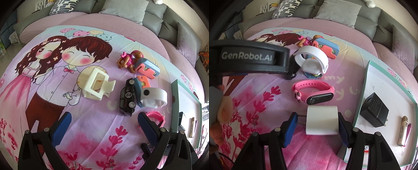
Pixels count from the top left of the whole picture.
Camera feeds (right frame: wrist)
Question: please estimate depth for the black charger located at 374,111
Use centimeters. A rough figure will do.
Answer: Roughly 10 centimeters.

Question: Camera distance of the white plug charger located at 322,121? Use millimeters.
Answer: Close to 94 millimeters.

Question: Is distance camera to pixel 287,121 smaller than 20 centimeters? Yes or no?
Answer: yes

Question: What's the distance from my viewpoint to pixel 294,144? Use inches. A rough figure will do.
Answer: Maybe 4 inches.

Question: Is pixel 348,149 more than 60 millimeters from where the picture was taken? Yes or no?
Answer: yes

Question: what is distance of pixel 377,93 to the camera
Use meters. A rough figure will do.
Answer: About 0.15 meters from the camera.

